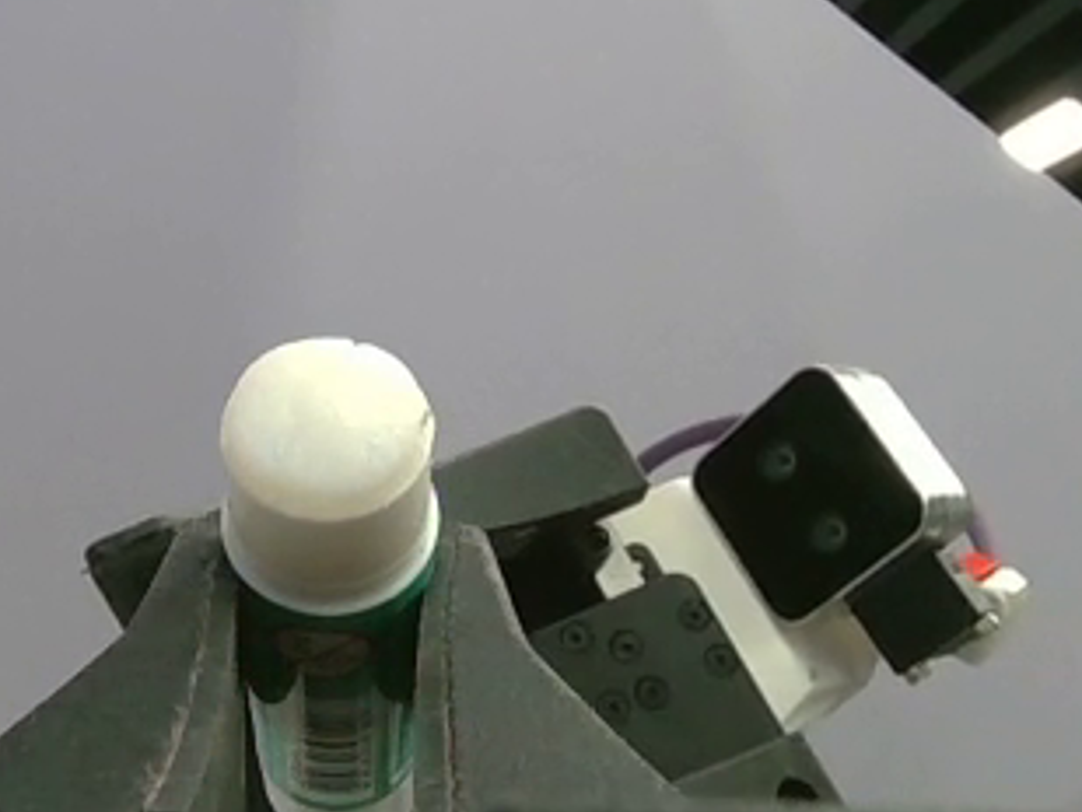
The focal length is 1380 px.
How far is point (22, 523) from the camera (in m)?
0.834
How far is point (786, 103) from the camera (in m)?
0.822
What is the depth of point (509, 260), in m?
0.824
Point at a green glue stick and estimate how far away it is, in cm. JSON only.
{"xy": [323, 425], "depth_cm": 11.2}
